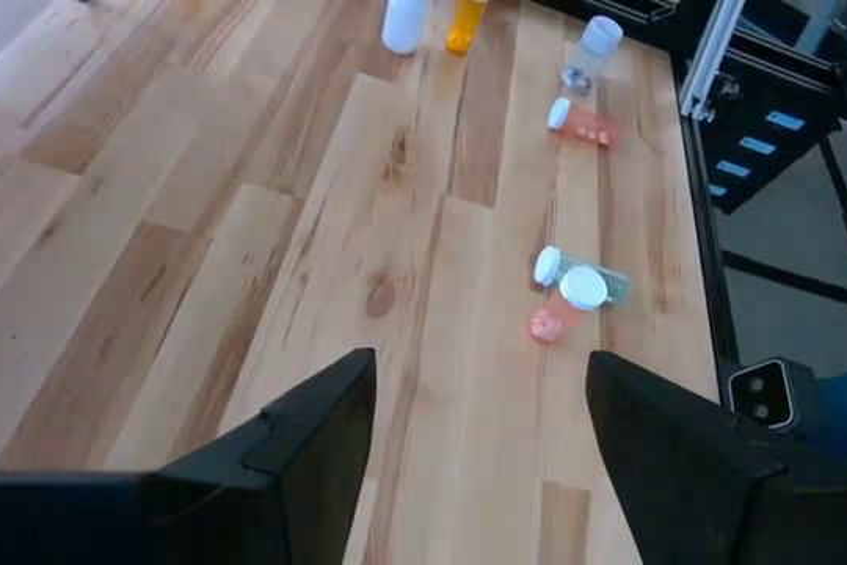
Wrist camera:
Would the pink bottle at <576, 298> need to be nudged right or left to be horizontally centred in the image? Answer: left
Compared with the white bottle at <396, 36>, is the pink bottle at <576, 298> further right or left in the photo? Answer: right
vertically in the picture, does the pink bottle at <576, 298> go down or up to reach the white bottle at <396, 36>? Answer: up
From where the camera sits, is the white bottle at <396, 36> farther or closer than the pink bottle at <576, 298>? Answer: farther
